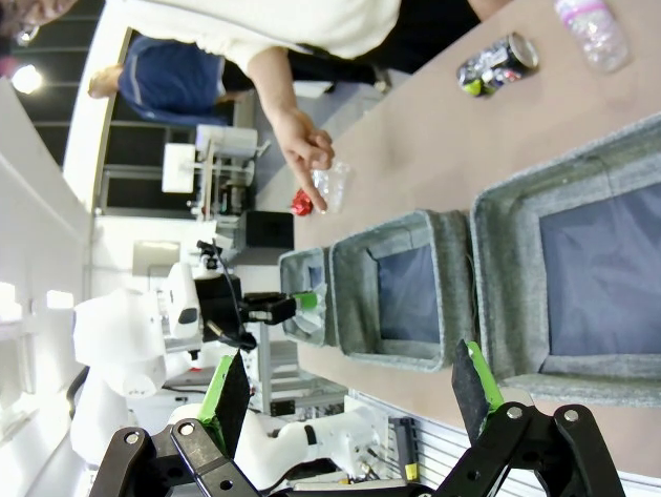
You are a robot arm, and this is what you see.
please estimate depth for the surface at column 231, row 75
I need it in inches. Around 81 inches.
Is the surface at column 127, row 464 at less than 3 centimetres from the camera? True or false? False.
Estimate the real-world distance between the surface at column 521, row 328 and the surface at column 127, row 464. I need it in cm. 43 centimetres or so.
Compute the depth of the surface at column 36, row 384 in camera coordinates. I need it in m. I'd say 2.45 metres.
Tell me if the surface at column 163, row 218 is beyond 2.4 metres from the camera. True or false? True.
